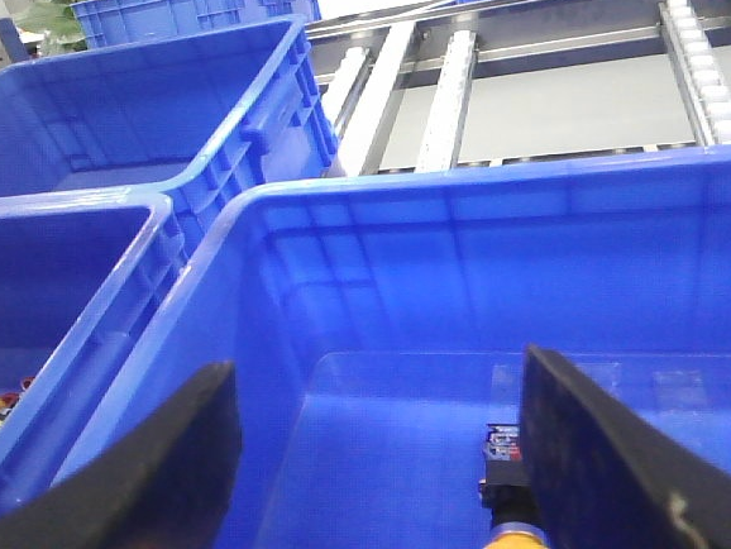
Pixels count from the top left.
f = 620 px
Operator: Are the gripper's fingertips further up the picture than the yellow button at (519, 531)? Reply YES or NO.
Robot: YES
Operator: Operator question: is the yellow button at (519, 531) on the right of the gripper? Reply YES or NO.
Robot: YES
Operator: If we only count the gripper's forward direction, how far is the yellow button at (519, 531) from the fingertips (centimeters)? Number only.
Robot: 16.3
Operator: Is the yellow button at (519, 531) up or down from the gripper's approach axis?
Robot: down
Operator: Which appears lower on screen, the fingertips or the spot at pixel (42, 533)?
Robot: the spot at pixel (42, 533)
